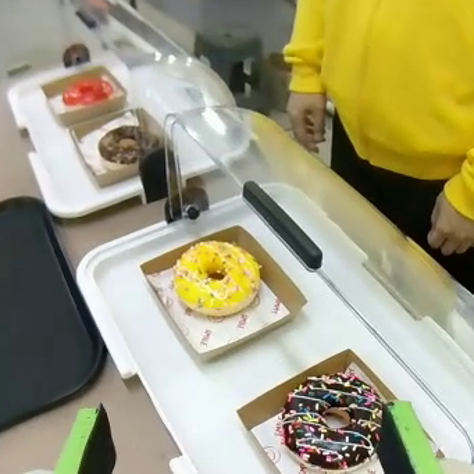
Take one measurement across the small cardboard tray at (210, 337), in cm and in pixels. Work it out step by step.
Actual size: about 13.2 cm
Edges: (169, 316), (276, 262)
Size in pixels = sqrt((276 - 169)^2 + (316 - 262)^2) = 120 px
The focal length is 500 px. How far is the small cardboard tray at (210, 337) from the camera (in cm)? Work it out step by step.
Depth = focal length * actual size / size in pixels = 500 * 13.2 / 120 = 55.0 cm
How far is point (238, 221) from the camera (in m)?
0.64
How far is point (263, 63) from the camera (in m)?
2.42
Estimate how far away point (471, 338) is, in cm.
35.1
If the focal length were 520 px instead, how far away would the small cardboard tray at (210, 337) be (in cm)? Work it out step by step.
Depth = focal length * actual size / size in pixels = 520 * 13.2 / 120 = 57.2 cm
